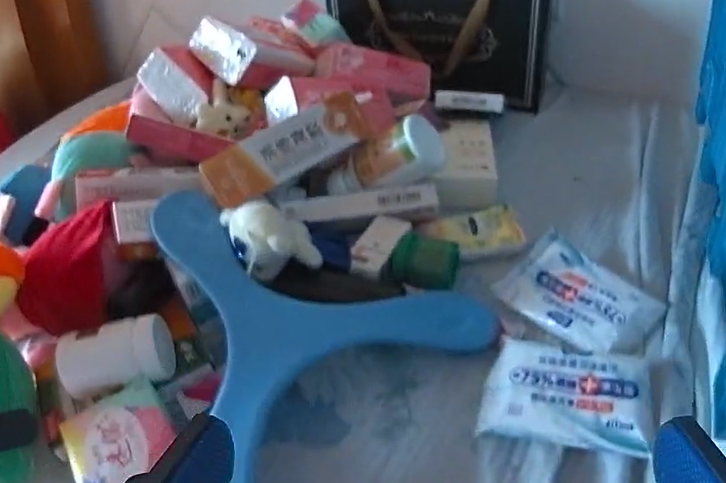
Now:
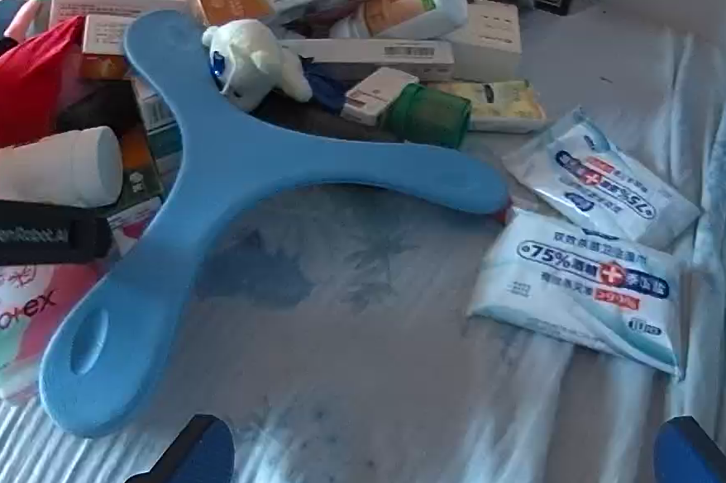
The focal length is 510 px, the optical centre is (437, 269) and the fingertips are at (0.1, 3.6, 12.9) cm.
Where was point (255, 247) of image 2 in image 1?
[297, 397]
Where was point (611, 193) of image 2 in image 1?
[586, 307]
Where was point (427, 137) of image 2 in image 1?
[425, 282]
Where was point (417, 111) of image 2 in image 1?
[413, 261]
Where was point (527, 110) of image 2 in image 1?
[508, 234]
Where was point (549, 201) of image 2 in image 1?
[534, 322]
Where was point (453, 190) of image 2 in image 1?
[452, 333]
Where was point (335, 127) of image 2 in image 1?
[346, 286]
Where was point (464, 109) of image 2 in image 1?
[453, 253]
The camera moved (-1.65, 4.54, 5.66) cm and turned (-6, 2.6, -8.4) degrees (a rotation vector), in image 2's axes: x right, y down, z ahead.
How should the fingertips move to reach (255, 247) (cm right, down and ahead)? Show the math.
Same point in image 1: (297, 397)
Lens distortion: too large to triangulate
Depth ≈ 26.3 cm
Right of the camera ≈ -9.9 cm
Down from the camera ≈ -1.2 cm
From the fingertips = (right, down, depth) − fingertips = (-9.9, -1.2, 26.3) − (0.1, 3.6, 12.9) = (-10.0, -4.8, 13.4) cm
Between the fingers? no
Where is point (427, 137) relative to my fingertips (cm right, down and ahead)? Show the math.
Same point in image 1: (425, 282)
Lens distortion: small
Without the rotation = (425, 282) rotated by (6, -2.6, 8.4) degrees = (404, 225)
Disparity in y = 225 − 137 = 88 px
Pixels from centre = 225 − 269 = -44 px
Depth = (focal length × move down − pixels from centre × move ahead) ÷ disparity = (510 × 4.54 − (-44) × 5.66) ÷ 88 = (2315.4 − (-249.04)) ÷ 88 = 2564.44 ÷ 88 = 29.1 cm
Right of the camera = (x − centre x) × depth ÷ focal length = (427 − 437) × 29.1 ÷ 510 = -0.6 cm
Down from the camera = (y − centre y) × depth ÷ focal length = (137 − 269) × 29.1 ÷ 510 = -7.5 cm
From the fingertips = (right, down, depth) − fingertips = (-0.6, -7.5, 29.1) − (0.1, 3.6, 12.9) = (-0.7, -11.1, 16.2) cm
Between the fingers? no
